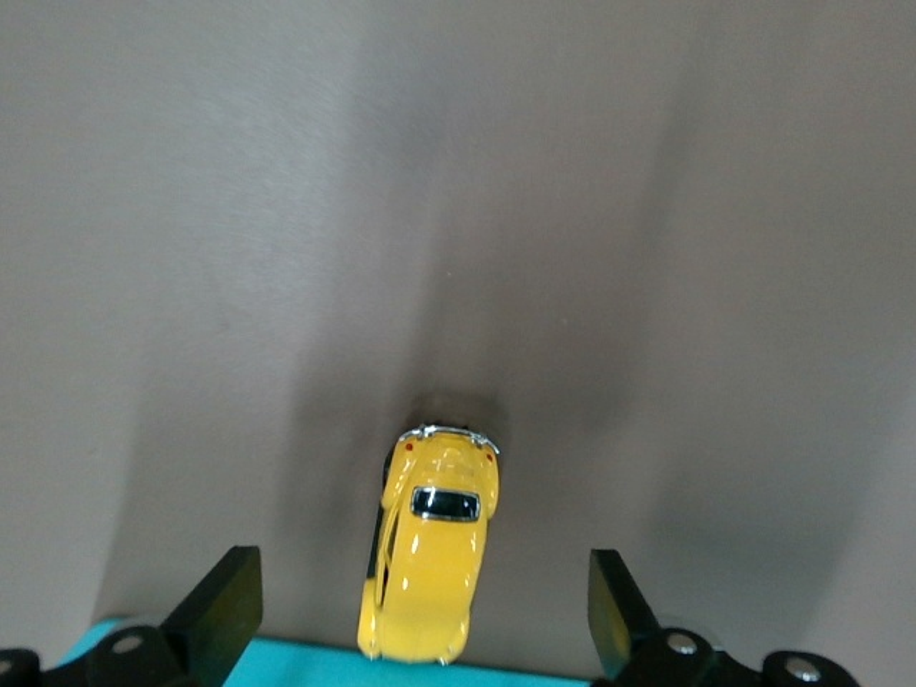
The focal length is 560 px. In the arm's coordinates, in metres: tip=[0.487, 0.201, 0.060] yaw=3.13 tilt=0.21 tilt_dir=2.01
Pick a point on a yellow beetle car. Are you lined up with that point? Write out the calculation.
Yellow beetle car: pixel (430, 553)
Going straight down, the gripper lands at: (424, 508)
Gap right in the picture ≈ 0.001 m
Gap up in the picture ≈ -0.016 m
Picture right, in the arm's axes = (cos(yaw), sin(yaw)) = (cos(3.13), sin(3.13)) = (-1.000, 0.012)
Picture up, in the arm's axes = (-sin(yaw), cos(yaw)) = (-0.012, -1.000)
Move = gap right × picture right + gap up × picture up = 0.001 × (-1.000, 0.012) + (-0.016) × (-0.012, -1.000) = (-0.001, 0.016) m
Goal = tip + move = (0.487, 0.201) + (-0.001, 0.016) = (0.486, 0.217) m
Length of the move = √((-0.001)² + 0.016²) = 0.016 m
Lined up (within 0.02 m)? 0.016 < 0.02, so yes
